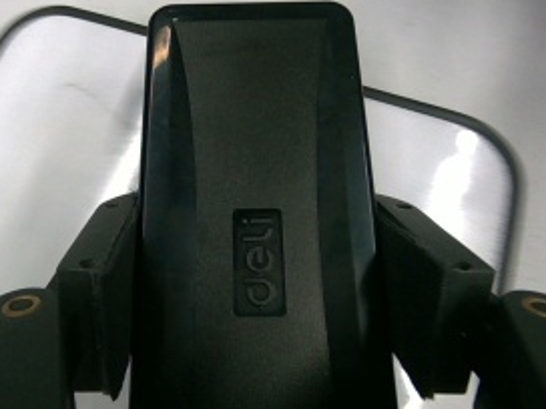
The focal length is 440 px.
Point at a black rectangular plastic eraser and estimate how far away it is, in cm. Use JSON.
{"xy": [263, 361], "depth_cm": 7.5}
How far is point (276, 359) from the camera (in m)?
0.07
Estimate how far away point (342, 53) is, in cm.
9.0
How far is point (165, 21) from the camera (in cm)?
9.3
